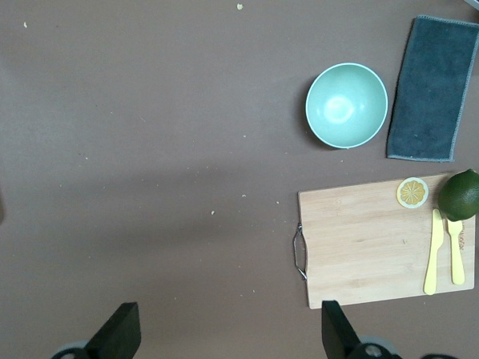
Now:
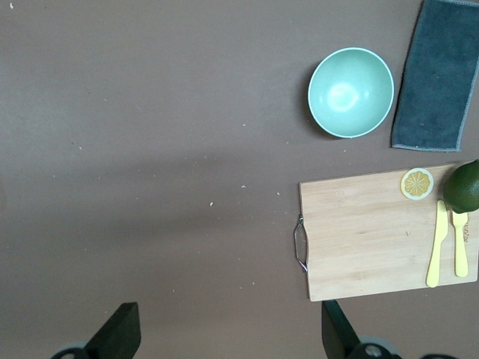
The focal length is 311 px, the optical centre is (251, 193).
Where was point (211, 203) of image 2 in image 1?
[212, 212]
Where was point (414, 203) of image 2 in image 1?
[410, 212]
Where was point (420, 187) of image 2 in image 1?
[415, 196]
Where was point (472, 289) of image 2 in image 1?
[470, 297]
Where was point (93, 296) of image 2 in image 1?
[96, 303]
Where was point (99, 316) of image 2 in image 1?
[102, 324]
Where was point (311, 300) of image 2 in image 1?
[311, 307]
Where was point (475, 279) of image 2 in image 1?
[472, 286]
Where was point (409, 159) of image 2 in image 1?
[404, 169]
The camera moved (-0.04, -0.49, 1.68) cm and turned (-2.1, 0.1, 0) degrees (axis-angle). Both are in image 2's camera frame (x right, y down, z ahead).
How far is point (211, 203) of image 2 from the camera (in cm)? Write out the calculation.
In image 1: (212, 212)
Lens distortion: small
With the camera's turn undone = (212, 212) rotated by (2.1, -0.1, 0) degrees = (212, 201)
Parallax in y = 201 - 203 = -2 px, too small to triangulate
Estimated depth ~ 56.5 cm
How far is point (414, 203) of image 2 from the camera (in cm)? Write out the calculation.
In image 1: (410, 212)
Lens distortion: small
With the camera's turn undone = (410, 212) rotated by (2.1, -0.1, 0) degrees = (409, 201)
Parallax in x = 409 - 414 = -5 px, too small to triangulate
Estimated depth ~ 55.9 cm
